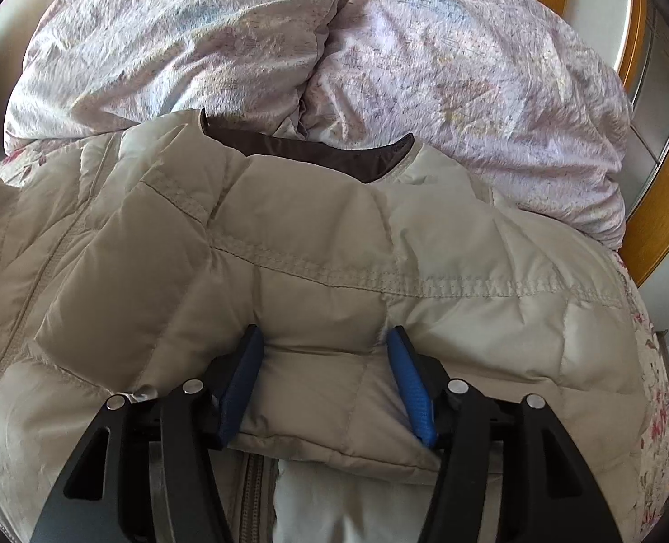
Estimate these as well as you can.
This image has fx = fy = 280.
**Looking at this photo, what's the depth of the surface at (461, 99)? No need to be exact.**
Close to 23 cm.

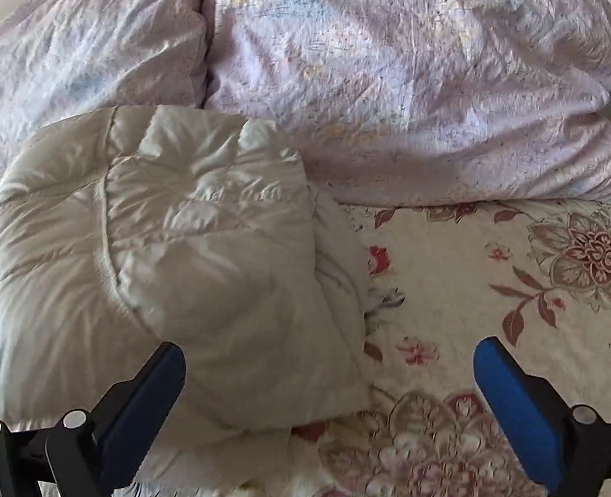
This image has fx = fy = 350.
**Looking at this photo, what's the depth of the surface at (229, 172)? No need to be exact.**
Close to 21 cm.

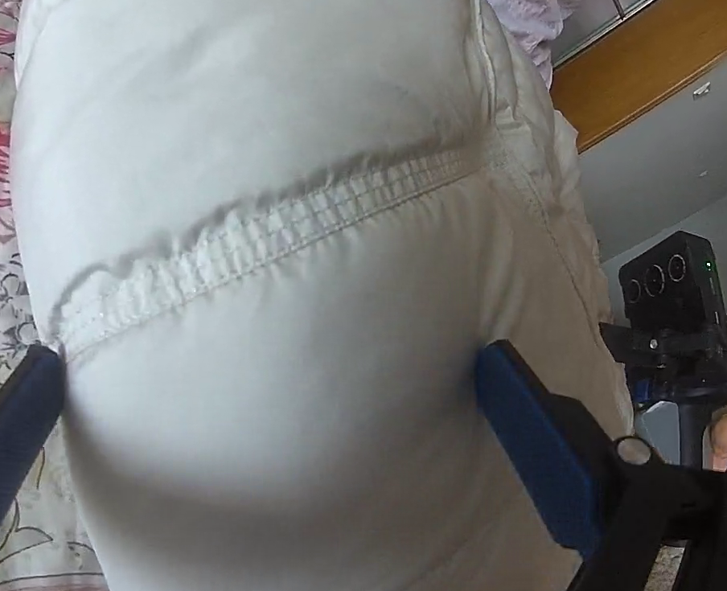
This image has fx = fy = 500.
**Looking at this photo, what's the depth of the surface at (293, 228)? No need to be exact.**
Close to 9 cm.

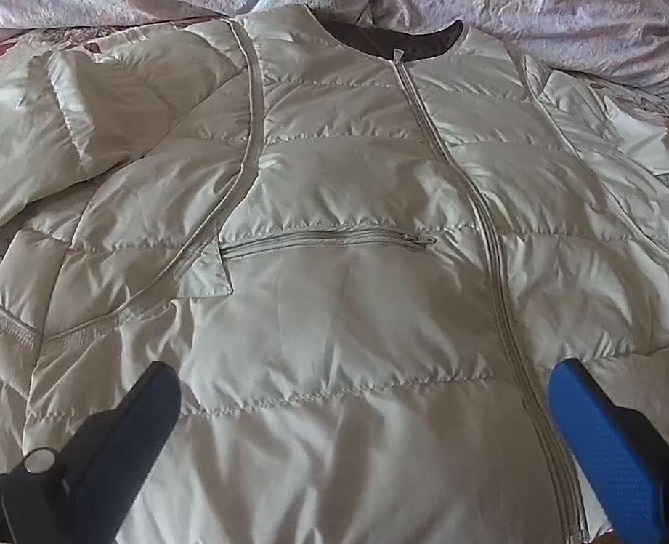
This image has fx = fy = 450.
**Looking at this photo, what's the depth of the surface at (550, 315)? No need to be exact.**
Close to 25 cm.

